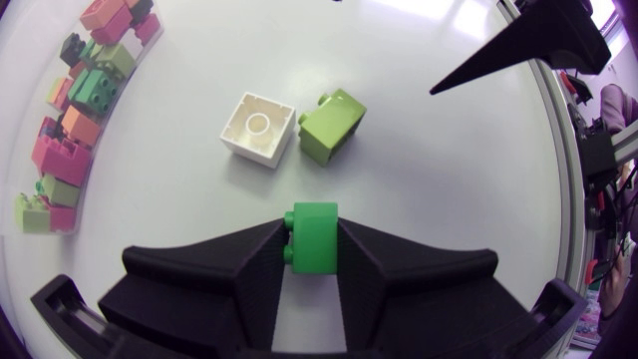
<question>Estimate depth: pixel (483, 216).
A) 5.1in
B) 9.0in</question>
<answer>A</answer>
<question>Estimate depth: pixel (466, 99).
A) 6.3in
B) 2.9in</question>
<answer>A</answer>
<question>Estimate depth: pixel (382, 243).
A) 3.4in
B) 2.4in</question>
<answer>B</answer>
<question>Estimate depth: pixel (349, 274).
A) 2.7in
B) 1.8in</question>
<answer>A</answer>
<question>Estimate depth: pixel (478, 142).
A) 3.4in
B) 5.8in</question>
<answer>B</answer>
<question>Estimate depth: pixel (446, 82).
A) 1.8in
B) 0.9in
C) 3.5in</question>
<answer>C</answer>
